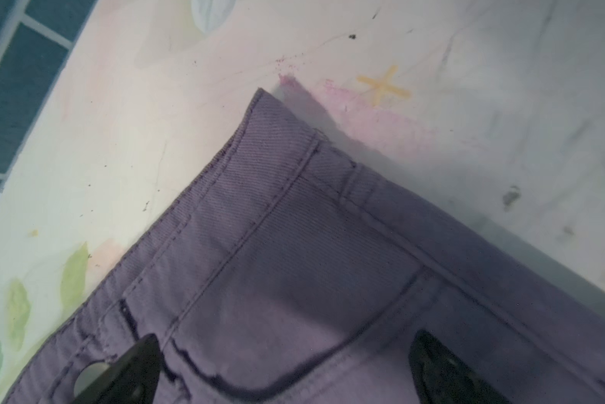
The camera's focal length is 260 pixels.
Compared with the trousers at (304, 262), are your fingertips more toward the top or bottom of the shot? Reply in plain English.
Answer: The fingertips are closer to the bottom edge than the trousers at (304, 262).
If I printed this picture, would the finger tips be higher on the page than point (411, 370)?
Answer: Yes.
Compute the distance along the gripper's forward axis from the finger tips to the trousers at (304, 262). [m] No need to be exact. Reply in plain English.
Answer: Along where the gripper points, the separation between its tips and the trousers at (304, 262) is 0.03 meters.
